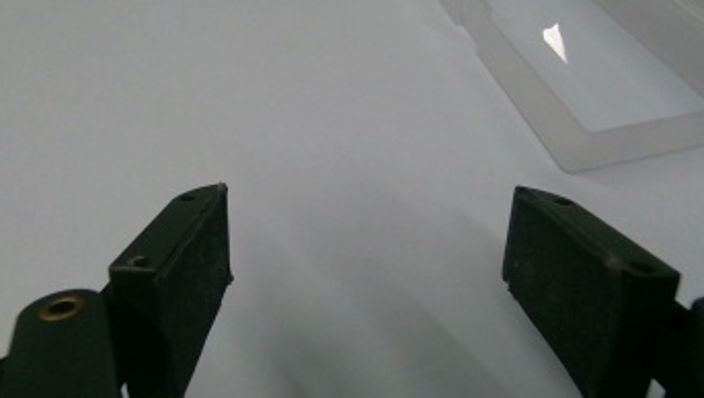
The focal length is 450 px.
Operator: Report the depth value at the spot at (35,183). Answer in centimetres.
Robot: 15.4
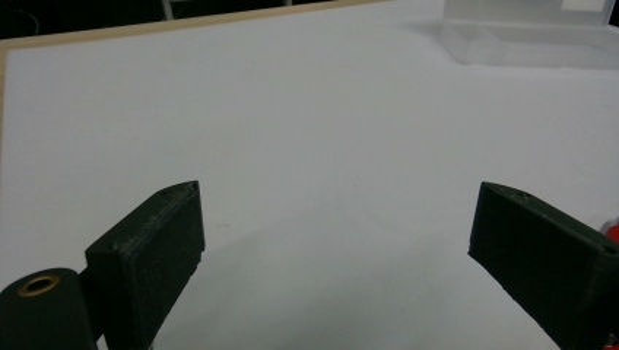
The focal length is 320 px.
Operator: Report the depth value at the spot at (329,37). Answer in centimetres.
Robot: 36.9
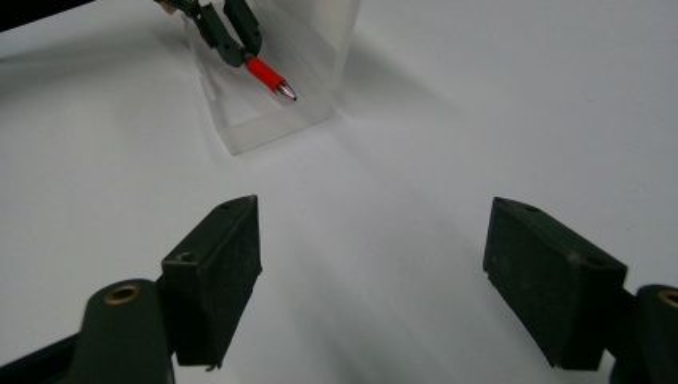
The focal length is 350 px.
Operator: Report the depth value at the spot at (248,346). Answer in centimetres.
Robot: 13.7
